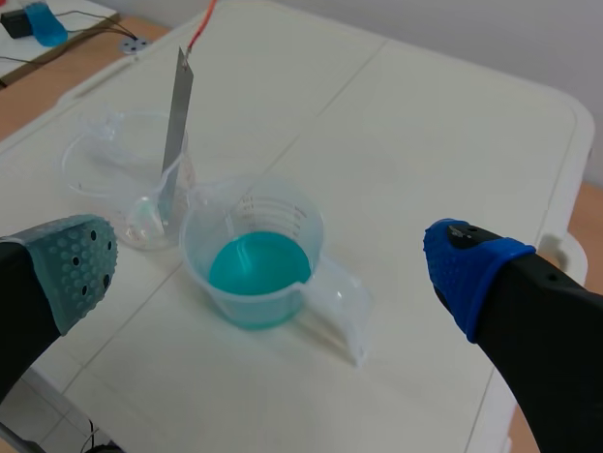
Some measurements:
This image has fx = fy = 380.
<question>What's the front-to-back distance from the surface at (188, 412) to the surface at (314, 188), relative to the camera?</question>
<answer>114 mm</answer>
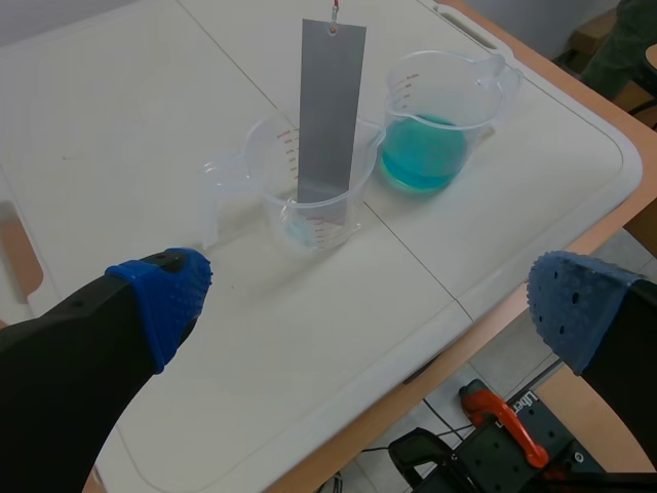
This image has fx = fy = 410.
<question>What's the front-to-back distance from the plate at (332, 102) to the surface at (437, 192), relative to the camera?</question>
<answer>95 mm</answer>
